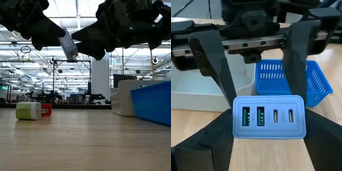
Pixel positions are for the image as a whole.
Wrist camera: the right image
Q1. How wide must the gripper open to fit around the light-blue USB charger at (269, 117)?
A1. 26 millimeters.

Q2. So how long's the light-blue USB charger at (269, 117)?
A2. 44 millimeters.

